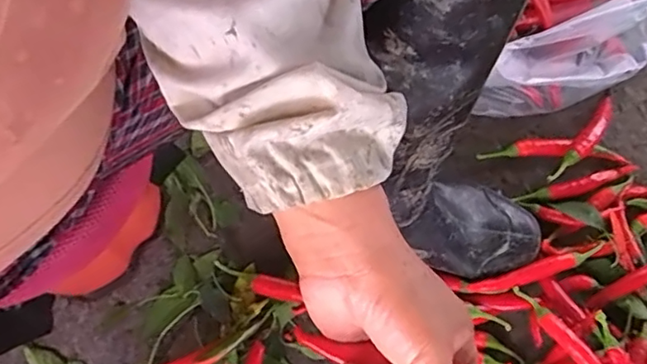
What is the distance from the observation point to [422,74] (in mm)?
400

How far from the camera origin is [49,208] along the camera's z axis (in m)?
0.296

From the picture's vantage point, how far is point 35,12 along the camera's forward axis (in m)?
0.233

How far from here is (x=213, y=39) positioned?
0.898ft

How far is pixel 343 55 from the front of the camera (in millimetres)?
294

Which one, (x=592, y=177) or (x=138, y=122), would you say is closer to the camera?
(x=138, y=122)

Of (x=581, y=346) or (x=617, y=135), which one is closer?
(x=581, y=346)

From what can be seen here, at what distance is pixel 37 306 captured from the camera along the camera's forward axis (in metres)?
0.596

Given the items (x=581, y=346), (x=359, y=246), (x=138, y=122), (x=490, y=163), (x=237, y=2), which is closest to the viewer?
(x=237, y=2)

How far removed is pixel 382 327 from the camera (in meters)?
0.292

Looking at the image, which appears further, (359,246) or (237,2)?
(359,246)

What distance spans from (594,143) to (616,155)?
4.4 cm

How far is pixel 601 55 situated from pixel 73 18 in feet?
1.942

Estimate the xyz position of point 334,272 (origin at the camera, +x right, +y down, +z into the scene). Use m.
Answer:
(0.006, 0.047, 0.298)

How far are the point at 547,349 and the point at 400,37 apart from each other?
34.0cm

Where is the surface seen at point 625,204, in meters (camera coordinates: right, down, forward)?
(0.328, 0.025, 0.601)

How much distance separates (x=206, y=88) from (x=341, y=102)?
0.067 m

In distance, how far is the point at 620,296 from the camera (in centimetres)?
56.9

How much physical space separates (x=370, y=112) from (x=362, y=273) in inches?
3.22

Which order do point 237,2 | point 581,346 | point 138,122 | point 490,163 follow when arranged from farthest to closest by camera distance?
point 490,163 → point 581,346 → point 138,122 → point 237,2

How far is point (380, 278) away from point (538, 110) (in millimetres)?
446

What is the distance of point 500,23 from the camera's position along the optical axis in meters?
0.378

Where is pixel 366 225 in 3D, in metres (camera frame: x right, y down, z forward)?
(0.022, 0.022, 0.296)
